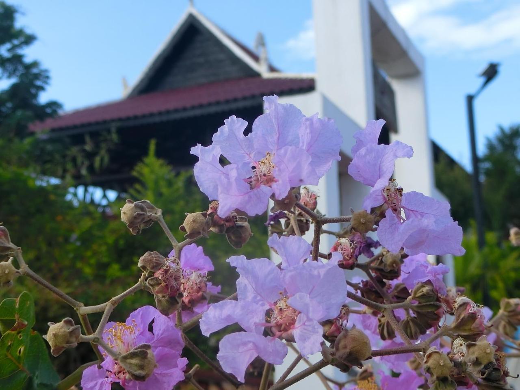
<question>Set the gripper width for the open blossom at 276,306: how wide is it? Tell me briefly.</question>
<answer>Maybe 0.058 m.</answer>
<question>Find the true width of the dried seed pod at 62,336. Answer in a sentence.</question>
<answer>I'd estimate 0.014 m.</answer>
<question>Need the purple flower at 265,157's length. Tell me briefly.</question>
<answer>Looks like 0.062 m.</answer>
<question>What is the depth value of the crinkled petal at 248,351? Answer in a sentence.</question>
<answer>It's roughly 0.295 m from the lens.</answer>
